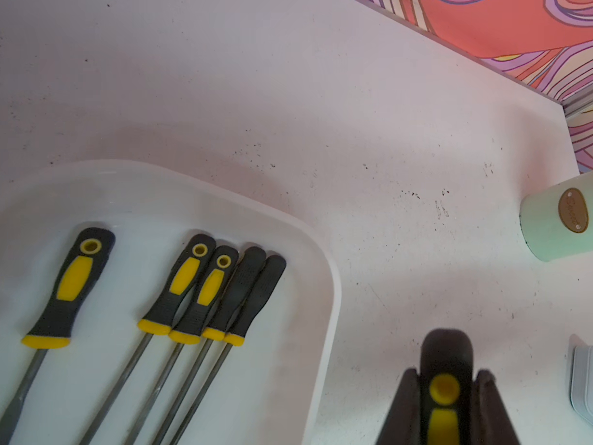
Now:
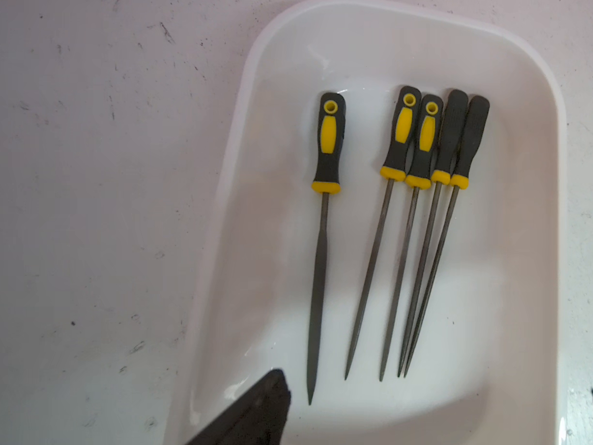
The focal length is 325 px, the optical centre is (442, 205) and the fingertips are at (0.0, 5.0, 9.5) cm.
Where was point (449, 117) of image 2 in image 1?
[240, 273]
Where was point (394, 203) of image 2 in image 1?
[146, 359]
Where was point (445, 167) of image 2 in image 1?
[222, 324]
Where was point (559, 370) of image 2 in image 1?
out of view
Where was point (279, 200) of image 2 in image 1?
out of view
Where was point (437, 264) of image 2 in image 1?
[180, 434]
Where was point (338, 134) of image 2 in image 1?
[90, 278]
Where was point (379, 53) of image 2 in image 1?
[174, 205]
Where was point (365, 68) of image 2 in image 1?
[155, 210]
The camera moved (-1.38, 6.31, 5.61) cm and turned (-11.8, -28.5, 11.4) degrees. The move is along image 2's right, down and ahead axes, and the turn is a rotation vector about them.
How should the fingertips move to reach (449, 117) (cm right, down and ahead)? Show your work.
Match in image 1: (240, 273)
Lens distortion: small, but non-square pixels can throw off triangulation
Depth ≈ 21.7 cm
Right of the camera ≈ 0.4 cm
Down from the camera ≈ -5.5 cm
Offset = (right, down, depth) − fingertips = (0.4, -5.5, 21.7) − (0.0, 5.0, 9.5) = (0.4, -10.5, 12.2) cm
If I closed now, would that point be between the fingertips? no
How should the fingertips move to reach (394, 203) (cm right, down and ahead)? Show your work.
Match in image 1: (146, 359)
Lens distortion: small, but non-square pixels can throw off triangulation
Depth ≈ 21.9 cm
Right of the camera = (x − centre x) × depth / focal length = (394 − 442) × 21.9 / 325 = -3.2 cm
Down from the camera = (y − centre y) × depth / focal length = (203 − 205) × 21.9 / 325 = -0.1 cm
Offset = (right, down, depth) − fingertips = (-3.2, -0.1, 21.9) − (0.0, 5.0, 9.5) = (-3.2, -5.1, 12.4) cm
If I closed now, would that point be between the fingertips? no
